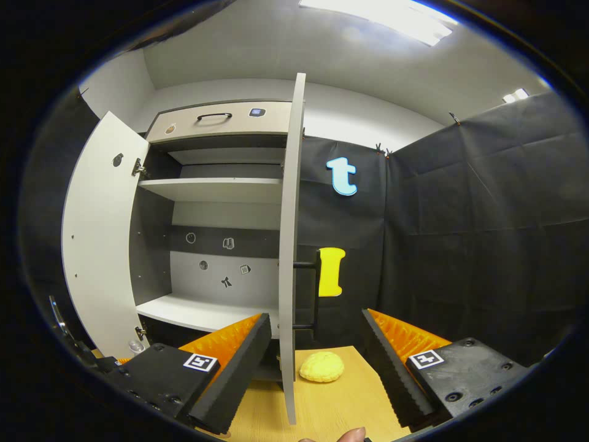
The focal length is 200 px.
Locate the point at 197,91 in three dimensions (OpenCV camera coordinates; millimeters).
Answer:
(-1421, -2063, 1960)

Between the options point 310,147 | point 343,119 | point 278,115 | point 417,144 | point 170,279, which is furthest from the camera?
point 343,119

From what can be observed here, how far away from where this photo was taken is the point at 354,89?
2200 mm

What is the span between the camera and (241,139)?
51.9cm

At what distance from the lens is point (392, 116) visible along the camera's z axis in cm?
214.0

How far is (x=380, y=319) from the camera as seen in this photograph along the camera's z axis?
11.4 centimetres

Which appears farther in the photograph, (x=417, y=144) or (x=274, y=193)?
(x=417, y=144)

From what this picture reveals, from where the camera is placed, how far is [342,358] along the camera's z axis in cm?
65.5

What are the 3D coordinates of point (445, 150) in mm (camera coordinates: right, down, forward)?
(725, -401, 694)

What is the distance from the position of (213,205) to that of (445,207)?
100.2 centimetres

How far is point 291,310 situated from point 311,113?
2.27 m

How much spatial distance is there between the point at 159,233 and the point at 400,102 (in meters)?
3.46

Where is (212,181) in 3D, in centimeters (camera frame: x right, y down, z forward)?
(-21.6, -11.8, 47.8)

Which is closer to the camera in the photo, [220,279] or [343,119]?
[220,279]

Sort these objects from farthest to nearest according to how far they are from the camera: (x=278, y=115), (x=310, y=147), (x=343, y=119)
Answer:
(x=343, y=119)
(x=310, y=147)
(x=278, y=115)

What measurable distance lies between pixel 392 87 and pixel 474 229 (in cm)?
277.3

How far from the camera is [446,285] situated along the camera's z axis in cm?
62.1

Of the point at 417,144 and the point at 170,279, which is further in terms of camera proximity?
the point at 417,144

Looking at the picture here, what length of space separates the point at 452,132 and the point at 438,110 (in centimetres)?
269.7

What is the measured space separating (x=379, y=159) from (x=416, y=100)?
89.62 inches

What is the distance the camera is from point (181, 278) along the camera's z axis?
26.54 inches

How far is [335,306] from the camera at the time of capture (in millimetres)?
1009

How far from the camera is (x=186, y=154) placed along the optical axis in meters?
0.60
